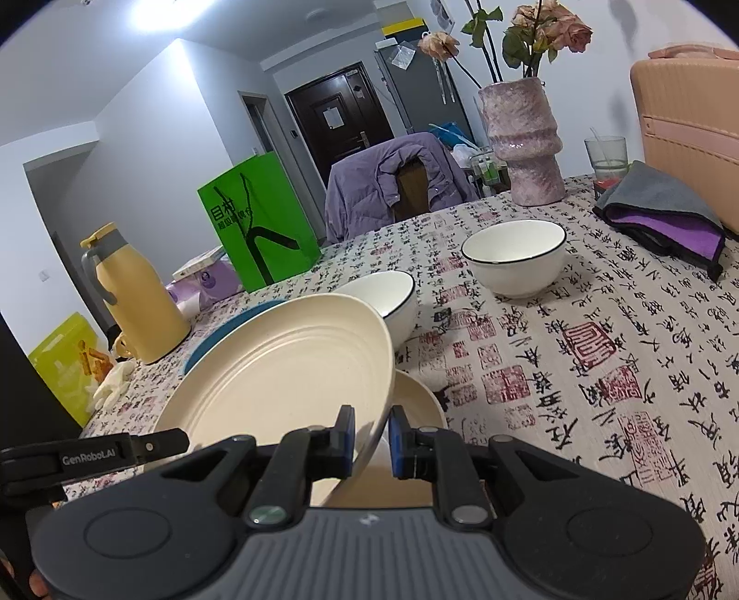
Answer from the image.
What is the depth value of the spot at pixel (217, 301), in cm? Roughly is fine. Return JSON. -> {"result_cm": 83}
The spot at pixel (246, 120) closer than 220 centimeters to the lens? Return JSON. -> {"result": false}
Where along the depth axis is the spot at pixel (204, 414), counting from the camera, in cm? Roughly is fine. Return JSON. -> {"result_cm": 23}
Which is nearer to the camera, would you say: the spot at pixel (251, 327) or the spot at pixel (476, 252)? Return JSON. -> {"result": "spot at pixel (251, 327)"}
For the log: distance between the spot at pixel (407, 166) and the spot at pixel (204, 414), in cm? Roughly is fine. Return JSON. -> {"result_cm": 124}
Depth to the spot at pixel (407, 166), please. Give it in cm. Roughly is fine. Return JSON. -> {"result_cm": 121}
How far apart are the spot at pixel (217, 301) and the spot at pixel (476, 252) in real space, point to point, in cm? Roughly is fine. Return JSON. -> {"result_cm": 69}
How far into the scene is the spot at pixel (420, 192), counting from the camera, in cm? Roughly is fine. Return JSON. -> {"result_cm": 123}
